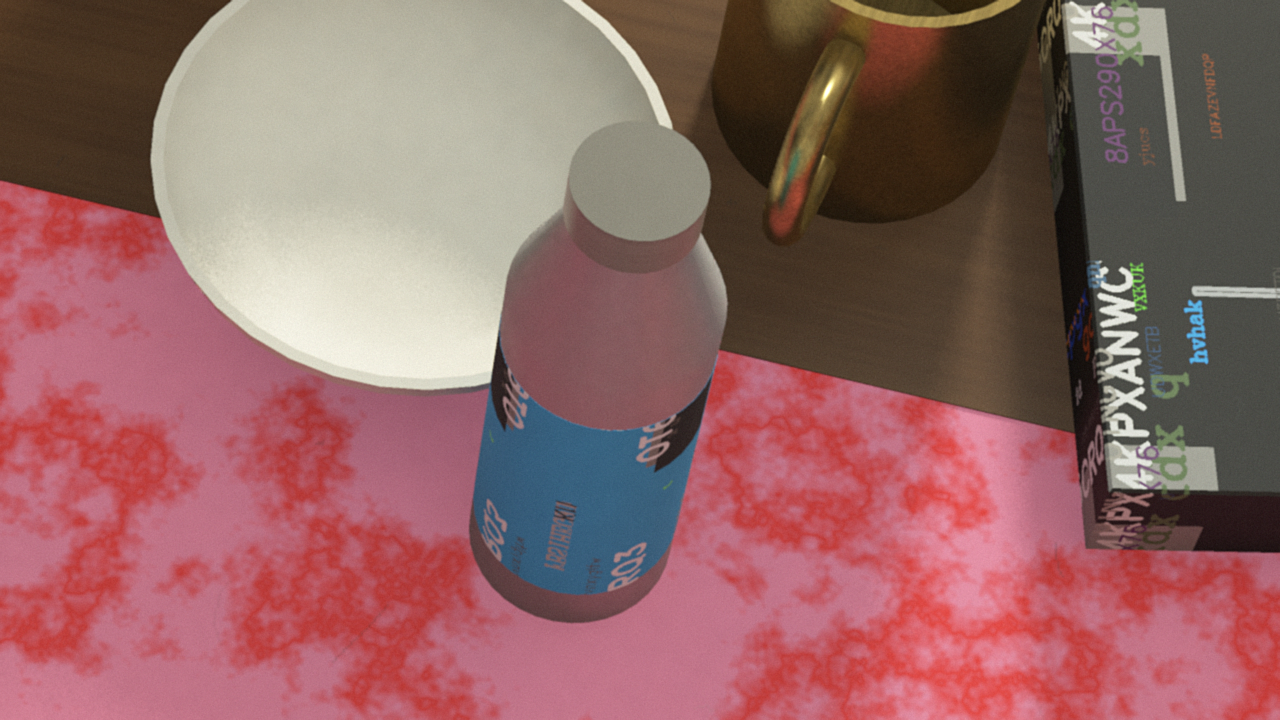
From the camera, how far is pixel (898,188)? Roughly is fine. Say it as you would aloud.
one thousand ninety-seven millimetres
How far into the scene is the bottle near (600,381), counting from the camera? Roughly is fine. Say it as you would aloud.
nine hundred forty-eight millimetres
How far does the bowl near (380,171) lie from the point of view of this shot? Roughly is fine. Say it as you would aloud.
one thousand ninety-seven millimetres
How much distance lies between pixel (579,573) and the bottle near (600,381), point to point? Roughly is fine. Say it as you would aloud.
eighty-seven millimetres
